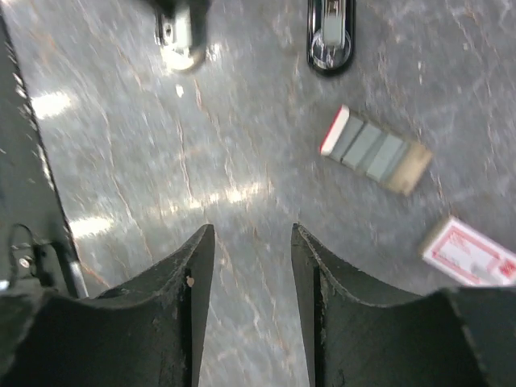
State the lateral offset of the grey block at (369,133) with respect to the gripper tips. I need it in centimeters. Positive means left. -9.1
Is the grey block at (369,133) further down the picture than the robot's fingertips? no
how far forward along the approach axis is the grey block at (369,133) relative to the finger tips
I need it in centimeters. 10.9
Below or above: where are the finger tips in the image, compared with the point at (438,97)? below
